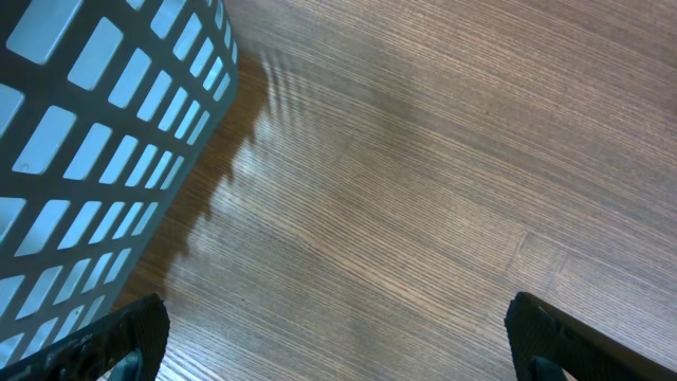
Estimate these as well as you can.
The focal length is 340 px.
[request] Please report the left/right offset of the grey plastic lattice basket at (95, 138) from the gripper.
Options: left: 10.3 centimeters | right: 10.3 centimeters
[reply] left: 10.3 centimeters
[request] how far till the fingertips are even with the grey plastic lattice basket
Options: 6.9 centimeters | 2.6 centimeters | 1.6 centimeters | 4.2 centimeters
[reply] 6.9 centimeters
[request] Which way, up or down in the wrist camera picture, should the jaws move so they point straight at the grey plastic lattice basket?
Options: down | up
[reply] up
